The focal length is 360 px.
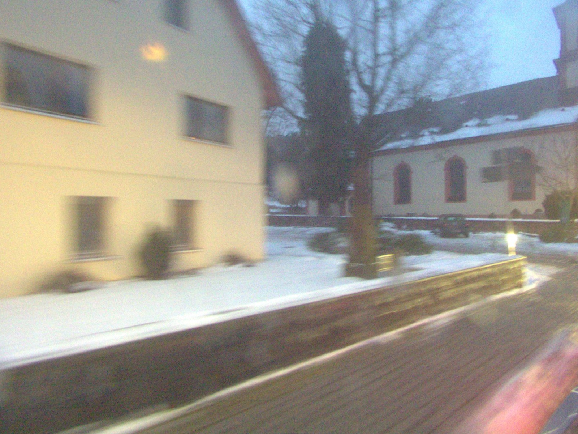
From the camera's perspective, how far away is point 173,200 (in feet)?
30.4

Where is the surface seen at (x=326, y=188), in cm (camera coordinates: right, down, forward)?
(363, -260, 3421)

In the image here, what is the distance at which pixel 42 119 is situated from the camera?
694cm

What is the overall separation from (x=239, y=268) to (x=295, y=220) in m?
28.0

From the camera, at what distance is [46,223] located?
6.93m

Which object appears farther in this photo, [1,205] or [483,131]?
[483,131]

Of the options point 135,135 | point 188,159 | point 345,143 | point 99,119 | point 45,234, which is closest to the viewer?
point 45,234

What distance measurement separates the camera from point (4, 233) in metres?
6.49

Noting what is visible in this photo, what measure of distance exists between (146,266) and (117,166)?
2196 millimetres

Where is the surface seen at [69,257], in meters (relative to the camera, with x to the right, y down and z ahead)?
(-4.36, 0.78, 7.23)

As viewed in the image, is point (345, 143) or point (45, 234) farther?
point (345, 143)

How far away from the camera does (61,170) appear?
280 inches

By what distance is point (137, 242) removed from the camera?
27.1ft

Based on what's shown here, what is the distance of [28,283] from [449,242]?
17.3m

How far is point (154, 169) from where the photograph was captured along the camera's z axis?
860 centimetres

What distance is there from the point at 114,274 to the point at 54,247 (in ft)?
4.22

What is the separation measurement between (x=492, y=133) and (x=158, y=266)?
107 ft

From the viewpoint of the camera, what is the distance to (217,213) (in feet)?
32.7

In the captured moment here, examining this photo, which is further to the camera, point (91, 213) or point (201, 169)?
point (201, 169)

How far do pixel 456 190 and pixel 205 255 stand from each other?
3164cm

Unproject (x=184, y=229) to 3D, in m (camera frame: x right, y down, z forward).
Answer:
(-2.75, 0.31, 9.49)

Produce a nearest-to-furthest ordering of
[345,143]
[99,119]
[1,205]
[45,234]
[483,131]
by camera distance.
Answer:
1. [1,205]
2. [45,234]
3. [99,119]
4. [345,143]
5. [483,131]

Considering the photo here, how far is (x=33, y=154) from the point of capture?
6.82 m
